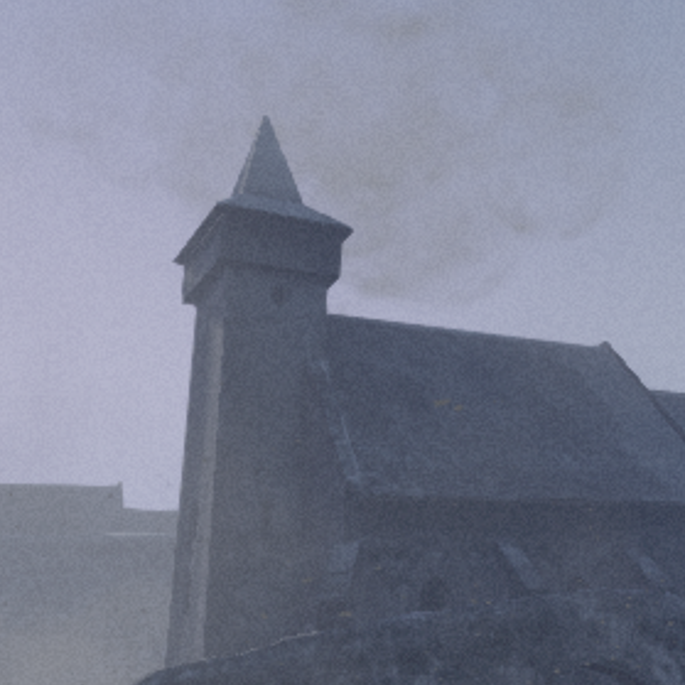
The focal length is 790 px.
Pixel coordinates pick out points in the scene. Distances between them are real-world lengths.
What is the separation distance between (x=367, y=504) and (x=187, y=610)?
538cm

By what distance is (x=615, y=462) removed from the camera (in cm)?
2439

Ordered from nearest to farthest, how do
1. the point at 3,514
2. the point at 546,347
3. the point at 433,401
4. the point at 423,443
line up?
1. the point at 423,443
2. the point at 433,401
3. the point at 546,347
4. the point at 3,514

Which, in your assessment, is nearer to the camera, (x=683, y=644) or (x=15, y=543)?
(x=683, y=644)

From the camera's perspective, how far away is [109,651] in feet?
128

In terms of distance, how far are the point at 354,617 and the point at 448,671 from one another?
3584 millimetres

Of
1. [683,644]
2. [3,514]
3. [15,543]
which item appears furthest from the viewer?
[3,514]

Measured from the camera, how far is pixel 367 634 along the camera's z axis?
596 inches

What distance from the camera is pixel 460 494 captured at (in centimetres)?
2042

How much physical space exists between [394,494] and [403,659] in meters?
4.89

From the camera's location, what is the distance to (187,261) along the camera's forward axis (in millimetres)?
26193

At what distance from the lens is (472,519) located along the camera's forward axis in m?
21.1

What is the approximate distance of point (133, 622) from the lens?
40804mm

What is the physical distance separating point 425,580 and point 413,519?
54.3 inches

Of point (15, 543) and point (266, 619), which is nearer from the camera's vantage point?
point (266, 619)

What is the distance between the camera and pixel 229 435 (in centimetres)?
2164

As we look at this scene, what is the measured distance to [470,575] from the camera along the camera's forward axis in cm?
2059

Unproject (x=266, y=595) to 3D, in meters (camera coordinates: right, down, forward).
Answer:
(-1.68, 5.92, 20.91)

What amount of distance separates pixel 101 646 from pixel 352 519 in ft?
78.3

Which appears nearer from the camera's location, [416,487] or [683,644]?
[683,644]

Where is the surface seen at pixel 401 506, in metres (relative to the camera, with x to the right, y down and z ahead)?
(1.57, 3.88, 20.33)

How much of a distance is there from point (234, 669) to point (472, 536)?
8.43 metres

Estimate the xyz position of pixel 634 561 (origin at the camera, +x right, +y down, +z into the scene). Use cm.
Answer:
(809, 583, 2228)
